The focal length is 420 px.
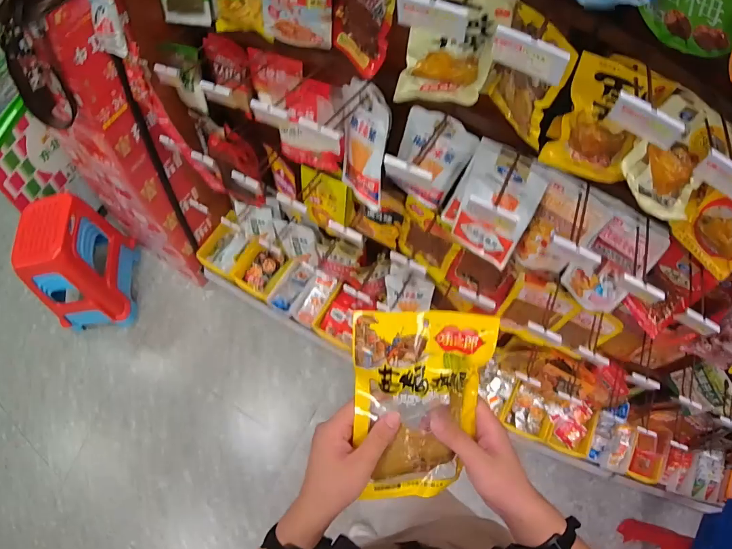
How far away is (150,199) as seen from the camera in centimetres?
119.2

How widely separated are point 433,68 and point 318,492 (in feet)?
1.96

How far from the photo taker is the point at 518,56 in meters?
0.37

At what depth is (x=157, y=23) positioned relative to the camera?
800 millimetres

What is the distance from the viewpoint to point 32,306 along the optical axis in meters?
1.64

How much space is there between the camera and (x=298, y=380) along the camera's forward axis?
5.303ft

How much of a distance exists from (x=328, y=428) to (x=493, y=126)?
56.7cm

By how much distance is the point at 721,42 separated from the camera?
0.935 ft

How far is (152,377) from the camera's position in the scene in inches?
63.55

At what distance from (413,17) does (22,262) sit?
1.58 metres

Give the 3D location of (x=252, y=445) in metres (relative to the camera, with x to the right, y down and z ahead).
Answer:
(-0.457, 0.670, 1.506)

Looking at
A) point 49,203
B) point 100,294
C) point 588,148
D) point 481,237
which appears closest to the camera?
point 588,148

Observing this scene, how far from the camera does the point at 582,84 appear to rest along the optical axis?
47.5 centimetres

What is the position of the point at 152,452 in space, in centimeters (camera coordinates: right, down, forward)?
(-90.9, 74.2, 147.5)

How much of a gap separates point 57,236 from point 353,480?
1.40 meters

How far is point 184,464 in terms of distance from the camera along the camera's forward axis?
4.780 ft

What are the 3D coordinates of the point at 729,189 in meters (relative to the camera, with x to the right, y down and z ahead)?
(0.411, -0.095, 0.334)

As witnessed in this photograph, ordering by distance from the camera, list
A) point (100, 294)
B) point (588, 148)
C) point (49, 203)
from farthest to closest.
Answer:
1. point (100, 294)
2. point (49, 203)
3. point (588, 148)

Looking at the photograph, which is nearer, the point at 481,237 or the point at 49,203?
the point at 481,237

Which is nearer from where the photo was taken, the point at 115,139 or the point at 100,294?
the point at 115,139

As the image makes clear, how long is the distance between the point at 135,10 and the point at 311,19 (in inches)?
19.40

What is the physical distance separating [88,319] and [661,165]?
6.798 ft
